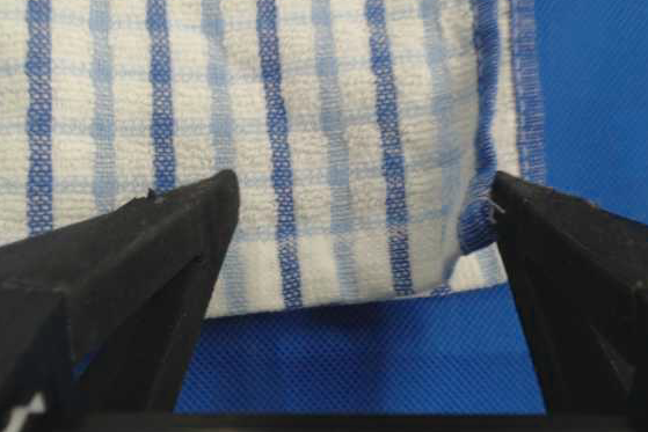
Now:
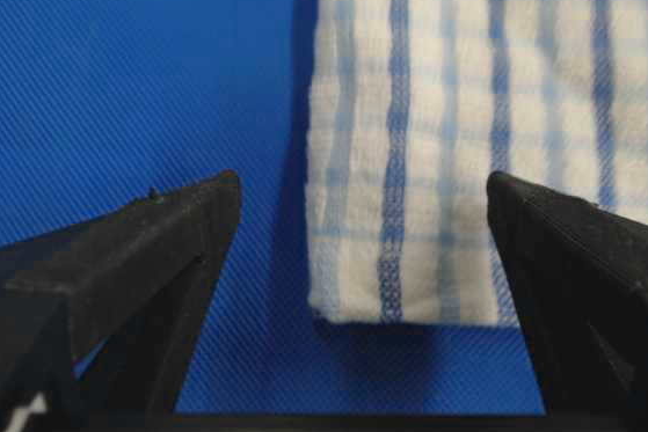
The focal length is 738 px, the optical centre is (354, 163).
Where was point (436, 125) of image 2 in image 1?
[86, 124]
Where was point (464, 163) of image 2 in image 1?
[124, 161]
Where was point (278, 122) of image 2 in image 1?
out of view
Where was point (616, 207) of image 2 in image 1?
[293, 189]
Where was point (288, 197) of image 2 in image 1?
out of view
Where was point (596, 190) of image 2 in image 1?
[270, 172]
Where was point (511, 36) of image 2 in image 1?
[170, 22]
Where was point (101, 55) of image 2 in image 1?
out of view
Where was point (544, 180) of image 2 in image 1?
[210, 166]
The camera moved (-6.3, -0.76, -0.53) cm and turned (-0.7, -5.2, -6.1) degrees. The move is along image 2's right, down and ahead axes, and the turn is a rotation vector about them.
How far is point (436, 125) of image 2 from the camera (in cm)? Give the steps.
Match in image 1: (86, 124)
Lens distortion: small
Corrected for the turn = (86, 124) rotated by (0.7, 5.2, 6.1) degrees = (165, 92)
Parallax in x = 165 - 436 = -271 px
Pixels from centre = 165 - 354 = -189 px
Depth = (focal length * move right - pixels from centre * move ahead) / parallax = (738 * (-6.3) - (-189) * (-0.53)) / (-271) = (-4649.4 - 100.17) / (-271) = -4749.57 / (-271) = 17.5 cm
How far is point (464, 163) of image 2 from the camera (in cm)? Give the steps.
Match in image 1: (124, 161)
Lens distortion: small
Corrected for the turn = (124, 161) rotated by (0.7, 5.2, 6.1) degrees = (197, 132)
Parallax in x = 197 - 464 = -267 px
Pixels from centre = 197 - 354 = -157 px
Depth = (focal length * move right - pixels from centre * move ahead) / parallax = (738 * (-6.3) - (-157) * (-0.53)) / (-267) = (-4649.4 - 83.21) / (-267) = -4732.61 / (-267) = 17.7 cm
